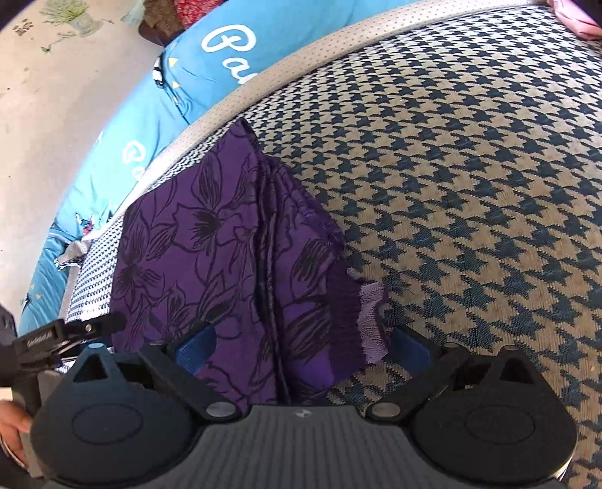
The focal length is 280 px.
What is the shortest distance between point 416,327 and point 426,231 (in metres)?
0.06

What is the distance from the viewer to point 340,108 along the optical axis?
27.1 cm

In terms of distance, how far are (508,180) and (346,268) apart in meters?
0.13

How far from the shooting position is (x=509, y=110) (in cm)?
15.6

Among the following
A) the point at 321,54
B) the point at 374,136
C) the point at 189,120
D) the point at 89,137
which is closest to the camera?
the point at 374,136

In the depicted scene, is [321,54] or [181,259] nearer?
[181,259]

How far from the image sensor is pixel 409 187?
0.19 meters

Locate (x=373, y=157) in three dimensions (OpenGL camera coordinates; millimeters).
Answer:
(60, 88, -222)

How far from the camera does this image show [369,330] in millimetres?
148

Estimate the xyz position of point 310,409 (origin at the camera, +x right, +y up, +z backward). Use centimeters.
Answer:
(0.2, -3.4, -5.8)

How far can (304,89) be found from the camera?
0.33 m

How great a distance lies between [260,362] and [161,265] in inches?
6.03

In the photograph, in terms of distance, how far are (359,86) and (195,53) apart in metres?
0.31

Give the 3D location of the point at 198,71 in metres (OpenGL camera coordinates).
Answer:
(-0.182, 0.331, -0.385)

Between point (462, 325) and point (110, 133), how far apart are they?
72.3cm

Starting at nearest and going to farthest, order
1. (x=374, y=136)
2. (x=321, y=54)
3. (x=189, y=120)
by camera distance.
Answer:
(x=374, y=136) < (x=321, y=54) < (x=189, y=120)

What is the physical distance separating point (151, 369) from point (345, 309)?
10.7 cm

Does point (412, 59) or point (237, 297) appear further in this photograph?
point (412, 59)

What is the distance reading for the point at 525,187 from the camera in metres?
0.14

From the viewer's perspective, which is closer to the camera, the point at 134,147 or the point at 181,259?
the point at 181,259

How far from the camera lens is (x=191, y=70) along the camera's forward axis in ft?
1.26

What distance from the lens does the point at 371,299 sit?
6.03 inches

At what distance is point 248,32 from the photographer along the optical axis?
1.076 feet
